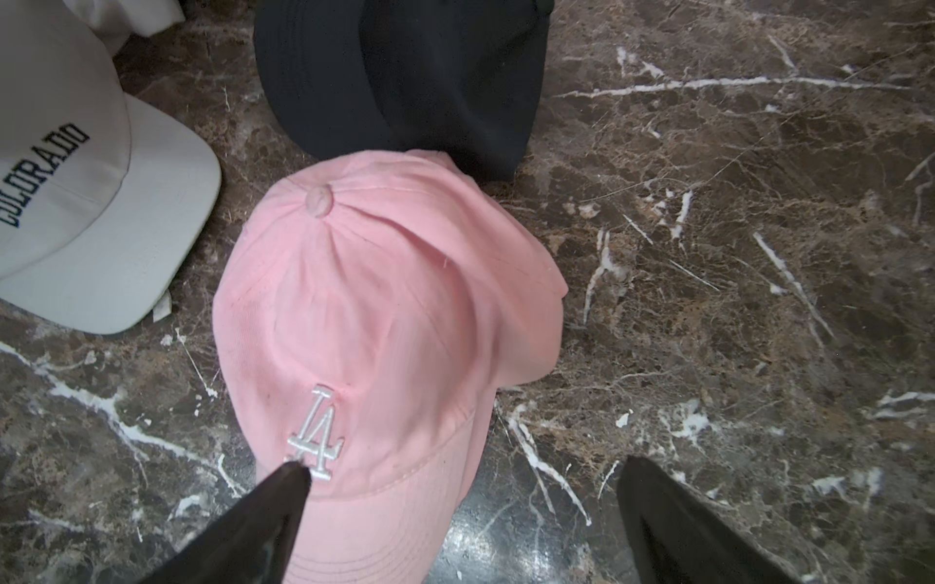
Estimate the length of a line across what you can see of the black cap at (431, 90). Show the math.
Actual span ≈ 20.5 cm
Edges: (264, 90), (540, 90)
Span in pixels = 540 − 264 = 276 px
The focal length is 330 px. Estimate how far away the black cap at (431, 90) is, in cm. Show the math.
Distance from the camera = focal length × actual span / span in pixels = 330 × 20.5 / 276 = 24.5 cm
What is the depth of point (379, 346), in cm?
16.3
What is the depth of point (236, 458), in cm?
24.1
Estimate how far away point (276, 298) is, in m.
0.168
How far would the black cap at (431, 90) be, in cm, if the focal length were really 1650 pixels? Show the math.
Distance from the camera = focal length × actual span / span in pixels = 1650 × 20.5 / 276 = 122.6 cm
